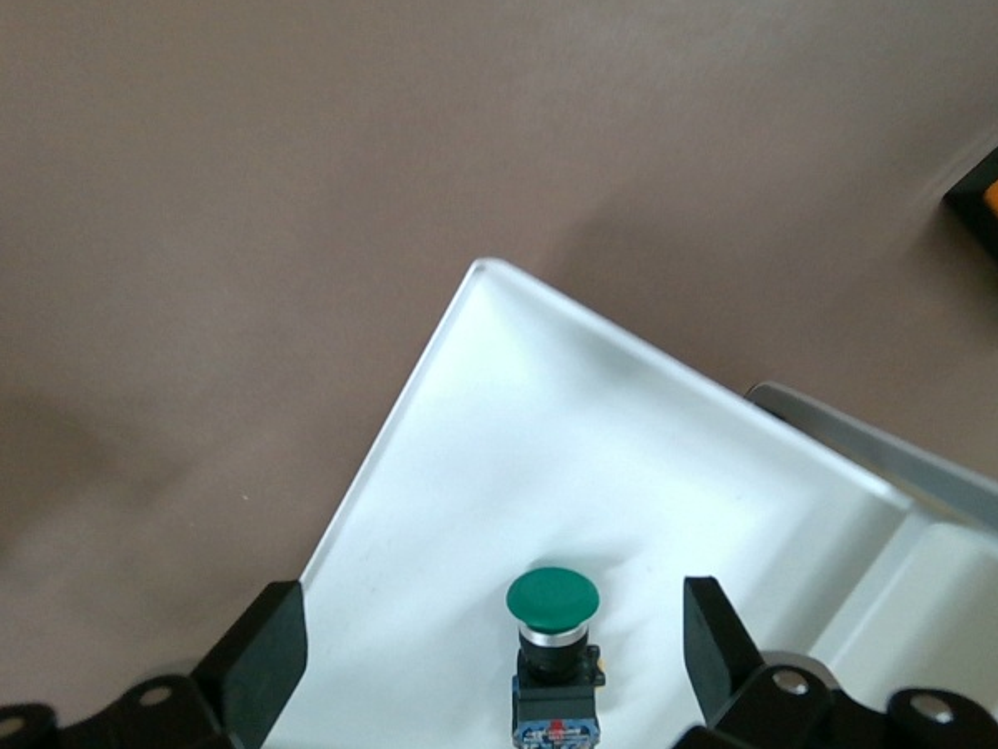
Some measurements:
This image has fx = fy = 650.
Shift needed to aim at the green button, excluding any forward motion? Use centimeters.
=> Right: 1.9 centimetres, then down: 5.5 centimetres.
Estimate how far from the lens the green button is. Use centimeters.
=> 27.2 centimetres.
